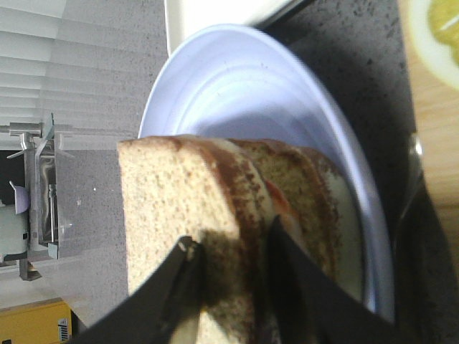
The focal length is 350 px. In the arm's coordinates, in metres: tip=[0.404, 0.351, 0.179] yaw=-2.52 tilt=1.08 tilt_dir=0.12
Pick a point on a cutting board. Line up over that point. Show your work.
Cutting board: pixel (434, 82)
Where the gripper would land: (236, 260)
Offset right in the picture ≈ 0.046 m
Offset up in the picture ≈ 0.052 m
Picture right, in the arm's axes = (cos(yaw), sin(yaw)) = (cos(-2.52), sin(-2.52)) = (-0.813, -0.582)
Picture up, in the arm's axes = (-sin(yaw), cos(yaw)) = (0.582, -0.813)
Move = offset right × picture right + offset up × picture up = 0.046 × (-0.813, -0.582) + 0.052 × (0.582, -0.813) = (-0.007, -0.069) m
Goal = tip + move = (0.404, 0.351) + (-0.007, -0.069) = (0.397, 0.282) m
Distance to move = √((-0.007)² + (-0.069)²) = 0.069 m
Already lined up (within 0.02 m)? 0.069 ≥ 0.02, so no
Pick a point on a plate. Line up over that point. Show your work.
Plate: pixel (232, 82)
Where the gripper would land: (236, 260)
Offset right in the picture ≈ -0.062 m
Offset up in the picture ≈ 0.083 m
Picture right, in the arm's axes = (cos(yaw), sin(yaw)) = (cos(-2.52), sin(-2.52)) = (-0.813, -0.582)
Picture up, in the arm's axes = (-sin(yaw), cos(yaw)) = (0.582, -0.813)
Move = offset right × picture right + offset up × picture up = -0.062 × (-0.813, -0.582) + 0.083 × (0.582, -0.813) = (0.099, -0.031) m
Goal = tip + move = (0.404, 0.351) + (0.099, -0.031) = (0.503, 0.320) m
Distance to move = √(0.099² + (-0.031)²) = 0.104 m
Already lined up (within 0.02 m)? 0.104 ≥ 0.02, so no
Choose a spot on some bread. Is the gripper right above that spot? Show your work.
Bread: pixel (198, 188)
Where the gripper would land: (236, 260)
Offset right in the picture ≈ 0.000 m
Offset up in the picture ≈ 0.024 m
Picture right, in the arm's axes = (cos(yaw), sin(yaw)) = (cos(-2.52), sin(-2.52)) = (-0.813, -0.582)
Picture up, in the arm's axes = (-sin(yaw), cos(yaw)) = (0.582, -0.813)
Move = offset right × picture right + offset up × picture up = 0.000 × (-0.813, -0.582) + 0.024 × (0.582, -0.813) = (0.014, -0.020) m
Goal = tip + move = (0.404, 0.351) + (0.014, -0.020) = (0.418, 0.331) m
Distance to move = √(0.014² + (-0.020)²) = 0.024 m
Lined up (within 0.02 m)? 0.024 ≥ 0.02, so no
